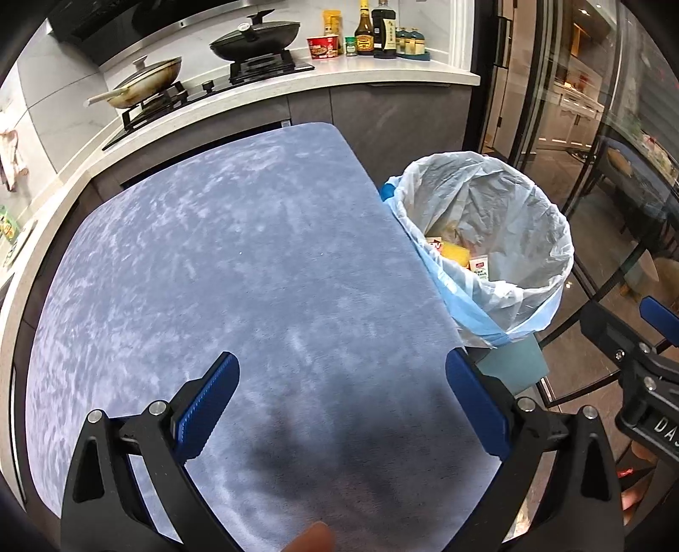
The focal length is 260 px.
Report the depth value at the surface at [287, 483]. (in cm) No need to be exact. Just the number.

13

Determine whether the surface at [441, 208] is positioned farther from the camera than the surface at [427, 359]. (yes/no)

Yes

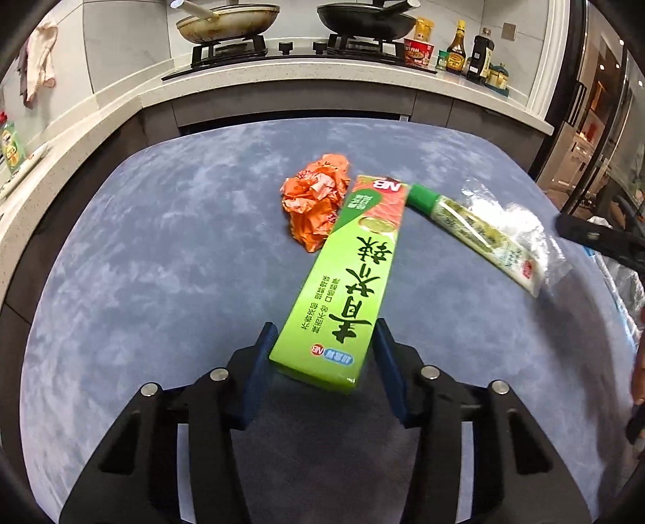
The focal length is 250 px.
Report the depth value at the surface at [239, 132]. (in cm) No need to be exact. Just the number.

30

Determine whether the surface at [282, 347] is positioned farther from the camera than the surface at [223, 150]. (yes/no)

No

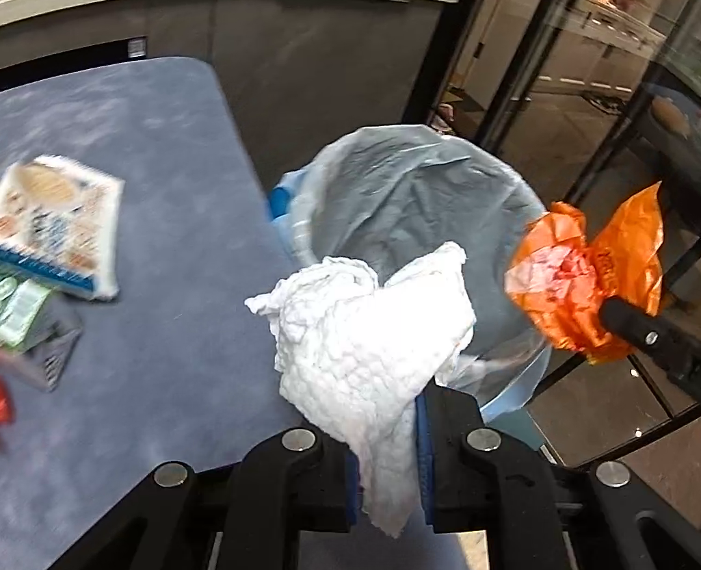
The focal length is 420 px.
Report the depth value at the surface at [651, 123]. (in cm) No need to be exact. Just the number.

55

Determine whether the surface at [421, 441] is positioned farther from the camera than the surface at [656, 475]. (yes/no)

No

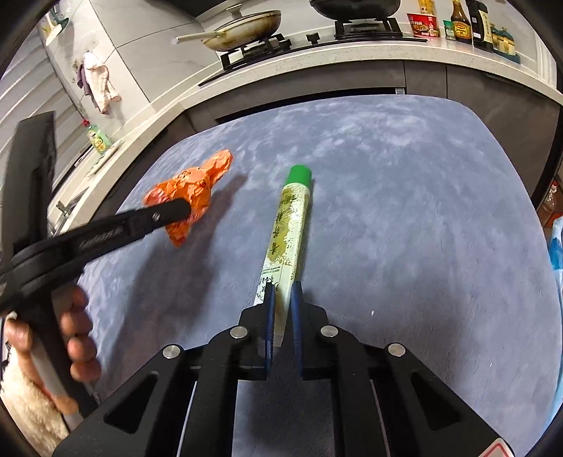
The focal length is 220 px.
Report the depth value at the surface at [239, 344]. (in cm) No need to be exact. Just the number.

7

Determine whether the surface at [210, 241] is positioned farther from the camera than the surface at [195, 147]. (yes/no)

No

